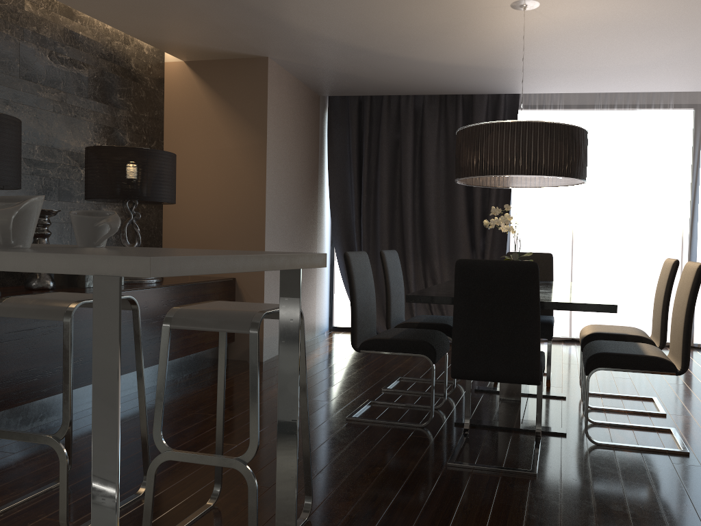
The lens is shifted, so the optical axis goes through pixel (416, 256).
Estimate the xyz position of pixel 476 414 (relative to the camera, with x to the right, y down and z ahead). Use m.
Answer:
(0.36, 0.95, 3.64)

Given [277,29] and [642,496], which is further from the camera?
[277,29]

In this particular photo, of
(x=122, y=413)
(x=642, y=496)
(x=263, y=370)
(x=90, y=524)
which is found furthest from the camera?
(x=263, y=370)

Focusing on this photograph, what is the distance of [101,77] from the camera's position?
445cm

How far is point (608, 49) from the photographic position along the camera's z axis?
451 centimetres

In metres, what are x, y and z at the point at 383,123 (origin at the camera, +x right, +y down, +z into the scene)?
(-0.35, -1.40, 6.33)

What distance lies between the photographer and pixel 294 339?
1.76 m

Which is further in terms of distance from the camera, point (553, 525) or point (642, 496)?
point (642, 496)

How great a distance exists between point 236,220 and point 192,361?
1.20m

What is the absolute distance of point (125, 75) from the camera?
469cm

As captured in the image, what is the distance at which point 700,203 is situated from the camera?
6097 millimetres

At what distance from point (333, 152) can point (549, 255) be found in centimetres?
285

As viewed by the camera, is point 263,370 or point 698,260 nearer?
point 263,370

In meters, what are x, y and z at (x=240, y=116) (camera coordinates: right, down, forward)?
(-1.45, -1.16, 4.98)

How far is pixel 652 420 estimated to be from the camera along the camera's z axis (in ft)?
11.8

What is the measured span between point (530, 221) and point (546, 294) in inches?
121

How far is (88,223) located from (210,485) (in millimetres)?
1344

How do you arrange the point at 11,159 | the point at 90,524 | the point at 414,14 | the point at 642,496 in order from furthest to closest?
1. the point at 414,14
2. the point at 11,159
3. the point at 642,496
4. the point at 90,524

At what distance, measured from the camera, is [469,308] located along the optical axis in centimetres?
274

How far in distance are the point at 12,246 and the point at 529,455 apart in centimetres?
238

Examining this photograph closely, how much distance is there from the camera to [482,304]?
8.92 feet

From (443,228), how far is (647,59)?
101 inches

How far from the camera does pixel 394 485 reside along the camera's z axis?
8.37 feet
